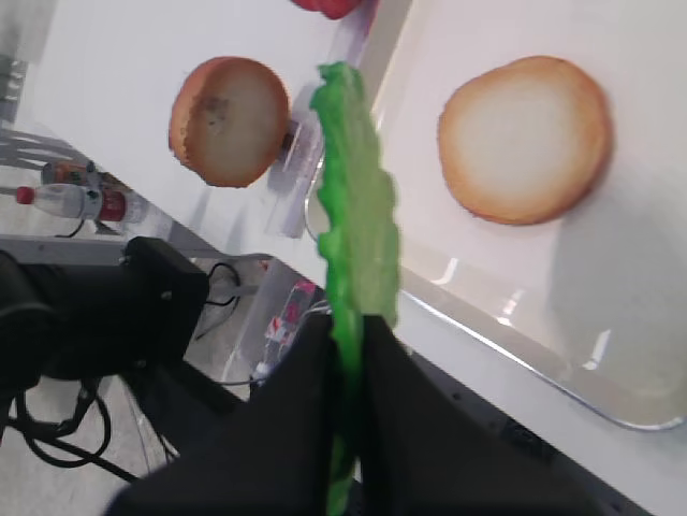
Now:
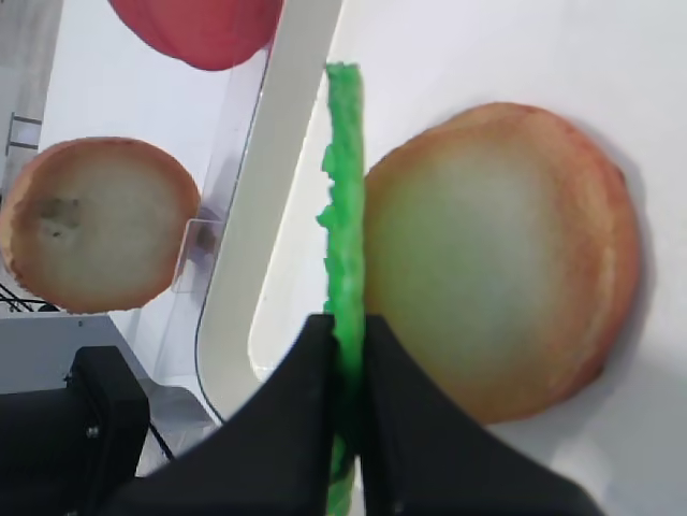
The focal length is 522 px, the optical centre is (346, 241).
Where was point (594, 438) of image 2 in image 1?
[579, 225]
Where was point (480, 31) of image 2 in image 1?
[524, 15]
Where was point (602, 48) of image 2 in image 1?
[594, 33]
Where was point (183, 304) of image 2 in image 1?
[260, 191]
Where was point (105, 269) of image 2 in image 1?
[232, 154]
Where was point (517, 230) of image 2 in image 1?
[552, 121]
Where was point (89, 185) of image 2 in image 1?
[234, 90]
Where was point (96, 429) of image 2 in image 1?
[169, 292]
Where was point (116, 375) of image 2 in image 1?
[172, 257]
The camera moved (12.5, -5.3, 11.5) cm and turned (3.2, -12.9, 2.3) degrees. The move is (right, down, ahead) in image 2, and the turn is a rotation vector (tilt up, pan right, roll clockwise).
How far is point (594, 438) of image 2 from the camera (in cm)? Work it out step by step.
In image 1: (579, 225)
Lens distortion: small
Without the rotation = (579, 225) rotated by (-3.2, 12.9, -2.3) degrees = (738, 241)
Disparity in y = 241 - 438 = -197 px
Pixels from centre = 241 - 241 = 0 px
Depth = (focal length * move down - pixels from centre * move ahead) / disparity = (522 * (-5.3) - 0 * 11.5) / (-197) = (-2766.6 - 0) / (-197) = -2766.6 / (-197) = 14.0 cm
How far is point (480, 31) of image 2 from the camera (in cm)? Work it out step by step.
In image 1: (524, 15)
Lens distortion: small
Without the rotation = (524, 15) rotated by (-3.2, 12.9, -2.3) degrees = (652, 17)
Disparity in x = 652 - 480 = 172 px
Pixels from centre = 652 - 346 = 306 px
Depth = (focal length * move right - pixels from centre * move ahead) / disparity = (522 * 12.5 - 306 * 11.5) / 172 = (6525 - 3519) / 172 = 3006 / 172 = 17.5 cm
